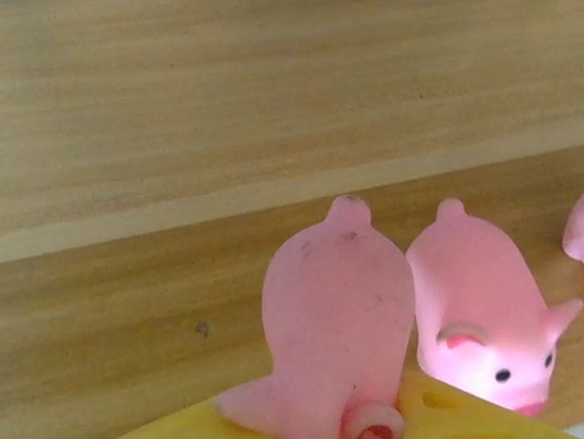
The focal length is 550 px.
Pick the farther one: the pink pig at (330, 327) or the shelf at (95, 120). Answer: The shelf.
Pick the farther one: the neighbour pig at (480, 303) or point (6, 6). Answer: Point (6, 6).
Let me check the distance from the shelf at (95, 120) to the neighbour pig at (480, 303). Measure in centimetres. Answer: Approx. 12.7 centimetres.
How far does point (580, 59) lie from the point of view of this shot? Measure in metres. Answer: Approx. 0.204 metres.
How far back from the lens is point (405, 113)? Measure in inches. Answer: Approx. 7.1 inches.
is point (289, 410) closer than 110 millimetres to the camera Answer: Yes.
